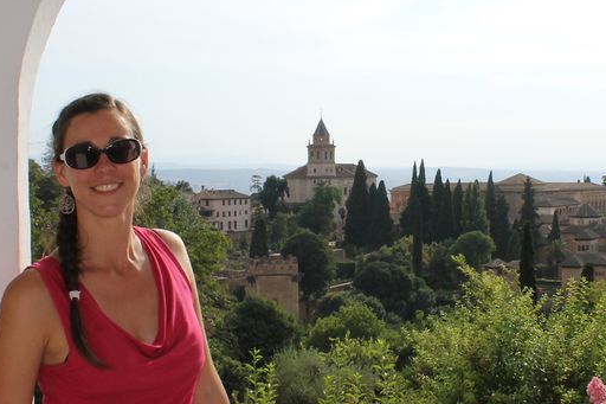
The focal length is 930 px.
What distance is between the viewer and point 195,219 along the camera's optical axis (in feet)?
37.8

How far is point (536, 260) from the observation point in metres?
14.0

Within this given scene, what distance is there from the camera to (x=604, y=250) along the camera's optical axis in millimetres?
15534

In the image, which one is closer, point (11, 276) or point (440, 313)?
point (11, 276)

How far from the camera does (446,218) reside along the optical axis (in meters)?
16.3

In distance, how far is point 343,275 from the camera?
1587 centimetres

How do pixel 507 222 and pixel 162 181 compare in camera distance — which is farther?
pixel 507 222

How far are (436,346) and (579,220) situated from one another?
14.0 metres

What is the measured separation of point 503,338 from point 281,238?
13.7m

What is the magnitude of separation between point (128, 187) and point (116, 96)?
0.54 ft

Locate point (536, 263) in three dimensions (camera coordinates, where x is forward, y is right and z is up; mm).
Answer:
(13861, 3504, -924)

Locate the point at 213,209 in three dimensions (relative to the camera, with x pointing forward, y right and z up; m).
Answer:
(17.57, -1.67, -0.14)

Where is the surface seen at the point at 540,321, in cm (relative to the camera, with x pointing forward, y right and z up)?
(435, 112, -56)

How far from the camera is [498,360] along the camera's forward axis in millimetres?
4165

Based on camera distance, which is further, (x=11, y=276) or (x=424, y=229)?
(x=424, y=229)

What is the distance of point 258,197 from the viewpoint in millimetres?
19383

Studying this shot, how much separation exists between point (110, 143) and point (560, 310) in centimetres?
351

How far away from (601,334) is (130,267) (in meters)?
3.08

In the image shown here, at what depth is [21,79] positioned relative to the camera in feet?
5.47

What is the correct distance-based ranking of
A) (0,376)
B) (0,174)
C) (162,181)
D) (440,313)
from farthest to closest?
(162,181) → (440,313) → (0,174) → (0,376)

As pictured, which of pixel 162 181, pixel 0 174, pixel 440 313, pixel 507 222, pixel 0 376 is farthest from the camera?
pixel 507 222

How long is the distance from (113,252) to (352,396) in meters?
2.30

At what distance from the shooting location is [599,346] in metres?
4.09
